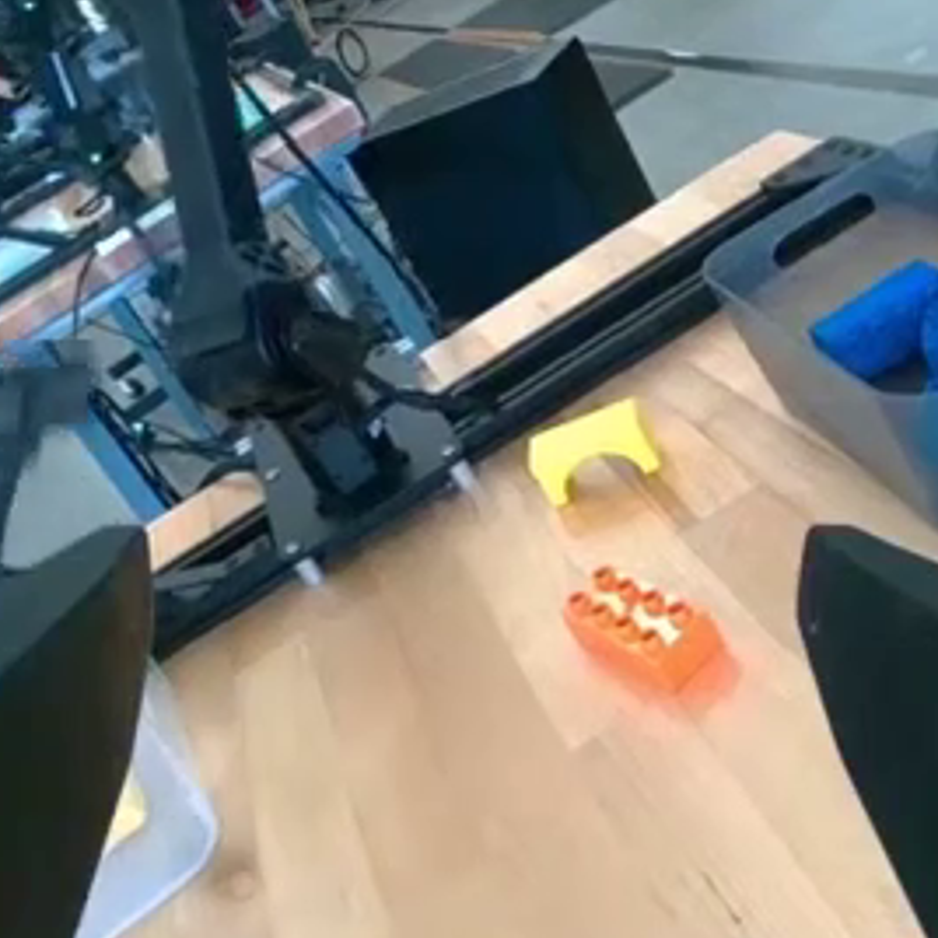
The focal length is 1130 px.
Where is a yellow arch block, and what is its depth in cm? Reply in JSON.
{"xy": [593, 435], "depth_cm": 59.5}
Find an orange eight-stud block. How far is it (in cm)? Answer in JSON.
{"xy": [649, 631], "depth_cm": 45.9}
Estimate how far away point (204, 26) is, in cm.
64.5
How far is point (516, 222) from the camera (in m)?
2.708
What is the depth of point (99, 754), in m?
0.087
